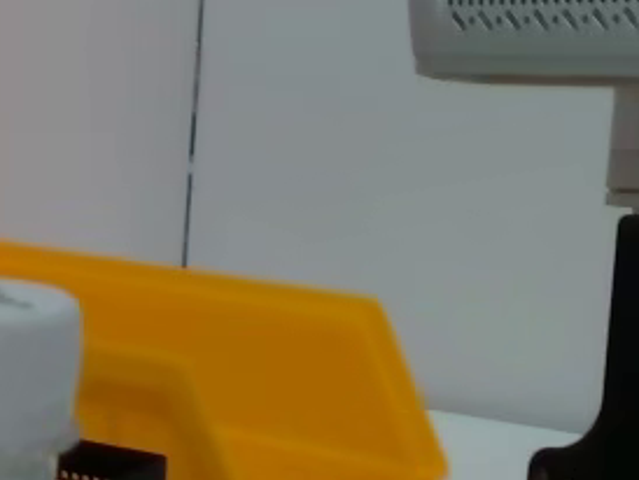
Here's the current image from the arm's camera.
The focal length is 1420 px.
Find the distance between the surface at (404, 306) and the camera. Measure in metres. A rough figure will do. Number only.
0.87
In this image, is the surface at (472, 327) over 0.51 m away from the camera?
Yes.
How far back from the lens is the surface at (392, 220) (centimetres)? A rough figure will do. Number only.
86
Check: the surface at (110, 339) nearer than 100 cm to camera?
Yes.
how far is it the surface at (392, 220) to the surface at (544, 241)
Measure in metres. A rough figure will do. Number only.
0.09
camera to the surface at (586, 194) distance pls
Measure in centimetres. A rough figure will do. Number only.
82
